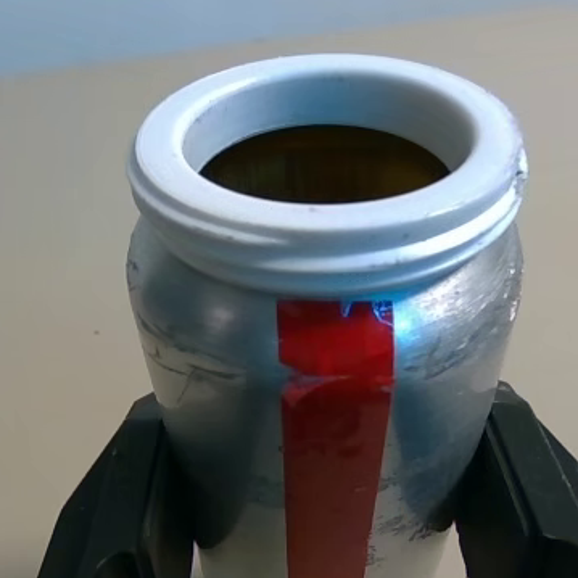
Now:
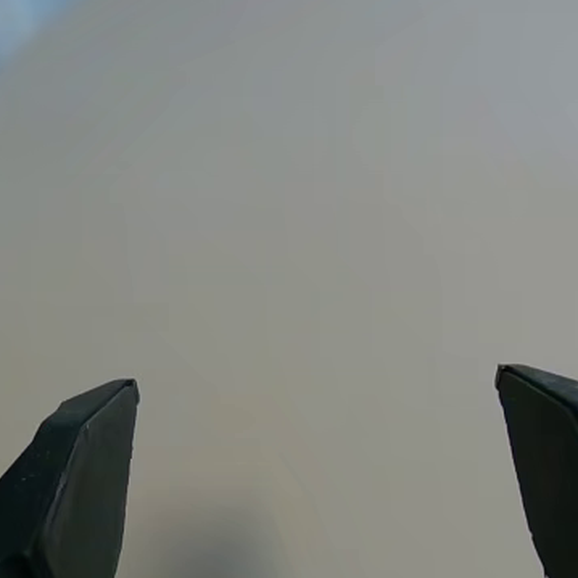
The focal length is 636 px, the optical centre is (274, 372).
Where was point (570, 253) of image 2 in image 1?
[115, 353]
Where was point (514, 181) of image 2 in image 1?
[79, 278]
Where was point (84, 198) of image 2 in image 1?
out of view
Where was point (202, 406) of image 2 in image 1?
out of view
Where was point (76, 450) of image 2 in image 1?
on the gripper
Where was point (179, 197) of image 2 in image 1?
out of view
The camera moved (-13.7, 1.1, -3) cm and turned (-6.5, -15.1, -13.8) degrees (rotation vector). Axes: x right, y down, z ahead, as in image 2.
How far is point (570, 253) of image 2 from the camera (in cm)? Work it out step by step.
In image 1: (115, 353)
Lens distortion: small
Corrected for the turn = (115, 353) rotated by (6.5, 15.1, 13.8) degrees = (301, 265)
Disparity in x = 301 − 570 = -269 px
Pixels from centre = 301 − 274 = 27 px
Depth = (focal length × move right − pixels from centre × move ahead) ÷ disparity = (636 × (-13.7) − 27 × (-3)) ÷ (-269) = (-8713.2 − (-81)) ÷ (-269) = -8632.2 ÷ (-269) = 32.1 cm
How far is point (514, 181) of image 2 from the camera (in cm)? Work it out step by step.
In image 1: (79, 278)
Lens distortion: small
Corrected for the turn = (79, 278) rotated by (6.5, 15.1, 13.8) degrees = (284, 184)
Disparity in x = 284 − 514 = -230 px
Pixels from centre = 284 − 274 = 10 px
Depth = (focal length × move right − pixels from centre × move ahead) ÷ disparity = (636 × (-13.7) − 10 × (-3)) ÷ (-230) = (-8713.2 − (-30)) ÷ (-230) = -8683.2 ÷ (-230) = 37.8 cm
